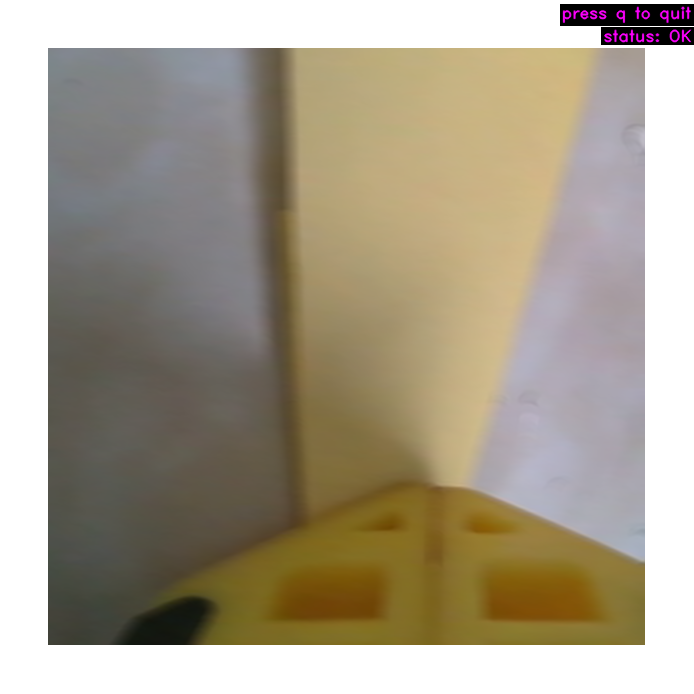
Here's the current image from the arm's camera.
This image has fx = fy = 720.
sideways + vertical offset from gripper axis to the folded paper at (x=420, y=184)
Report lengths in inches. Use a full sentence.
The end effector points straight at the folded paper at (x=420, y=184) after shifting 0.1 inches to the left and 1.7 inches up.
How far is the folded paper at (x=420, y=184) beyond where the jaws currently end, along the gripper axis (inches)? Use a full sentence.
The approach depth from the fingertips to the folded paper at (x=420, y=184) is about 0.5 inches.
